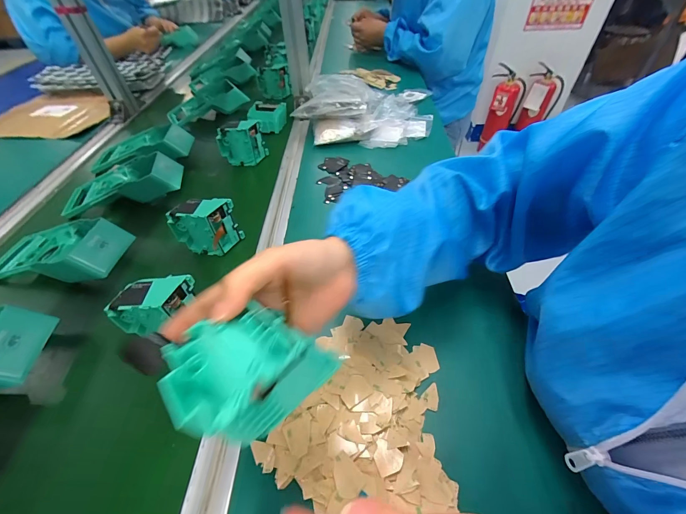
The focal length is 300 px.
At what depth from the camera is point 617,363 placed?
0.633 ft

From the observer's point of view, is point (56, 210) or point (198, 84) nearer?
point (56, 210)

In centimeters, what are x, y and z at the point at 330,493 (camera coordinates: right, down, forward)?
(-1.0, 18.9, 24.4)

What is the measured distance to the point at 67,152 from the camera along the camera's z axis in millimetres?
683

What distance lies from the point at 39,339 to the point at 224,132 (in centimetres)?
39.9

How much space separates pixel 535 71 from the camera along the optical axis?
1735 mm

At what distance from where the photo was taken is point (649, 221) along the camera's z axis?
0.187 meters

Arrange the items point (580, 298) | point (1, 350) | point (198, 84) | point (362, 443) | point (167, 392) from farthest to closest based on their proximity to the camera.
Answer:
point (198, 84), point (1, 350), point (362, 443), point (580, 298), point (167, 392)

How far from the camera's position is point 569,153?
0.232m

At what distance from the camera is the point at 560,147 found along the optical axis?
9.18 inches

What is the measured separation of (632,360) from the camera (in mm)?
186

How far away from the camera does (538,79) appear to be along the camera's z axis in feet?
5.718

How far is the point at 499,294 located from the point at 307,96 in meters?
0.597

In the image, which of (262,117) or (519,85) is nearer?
(262,117)

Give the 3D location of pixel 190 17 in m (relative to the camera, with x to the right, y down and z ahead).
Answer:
(-0.690, -1.085, 1.379)

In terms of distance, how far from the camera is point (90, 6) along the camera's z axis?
1.023 m

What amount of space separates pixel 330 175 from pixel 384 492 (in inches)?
18.00

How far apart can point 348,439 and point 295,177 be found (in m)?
0.426

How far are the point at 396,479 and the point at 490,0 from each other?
1127 mm

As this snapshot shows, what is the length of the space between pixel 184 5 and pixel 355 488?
1804mm

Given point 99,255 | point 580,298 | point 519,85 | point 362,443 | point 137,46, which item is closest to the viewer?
point 580,298

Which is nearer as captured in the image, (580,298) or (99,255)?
(580,298)

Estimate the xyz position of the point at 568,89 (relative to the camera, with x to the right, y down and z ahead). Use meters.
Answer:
(1.331, -0.991, 1.798)
